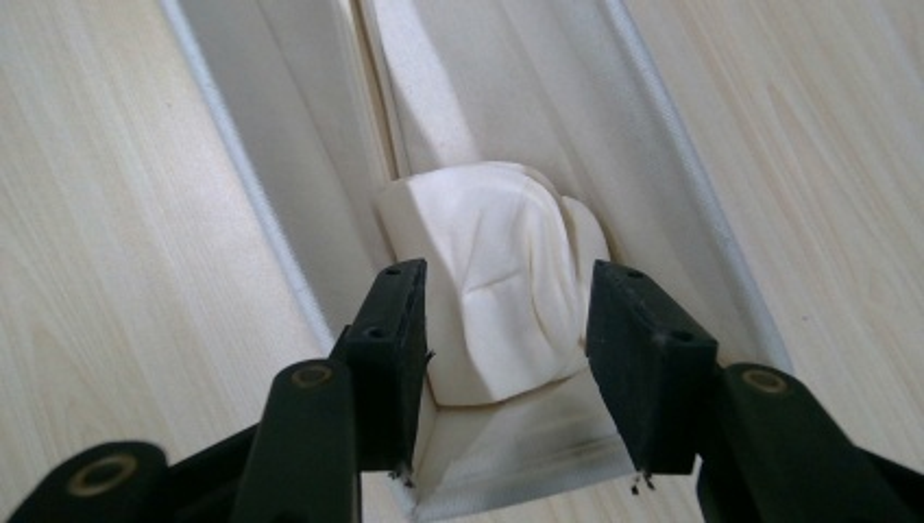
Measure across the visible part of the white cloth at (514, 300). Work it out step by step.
True size ≈ 7.9 cm
Edges: (473, 165), (540, 386)
Apparent size = √((540 − 473)² + (386 − 165)²) = 231 px
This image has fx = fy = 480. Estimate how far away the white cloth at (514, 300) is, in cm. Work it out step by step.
Depth = focal length × true size ÷ apparent size = 480 × 7.9 ÷ 231 = 16.4 cm
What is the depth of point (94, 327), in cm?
21.9
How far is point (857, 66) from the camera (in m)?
0.21
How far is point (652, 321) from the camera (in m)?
0.07
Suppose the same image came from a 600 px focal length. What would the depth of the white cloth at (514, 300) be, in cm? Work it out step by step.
Depth = focal length × true size ÷ apparent size = 600 × 7.9 ÷ 231 = 20.5 cm
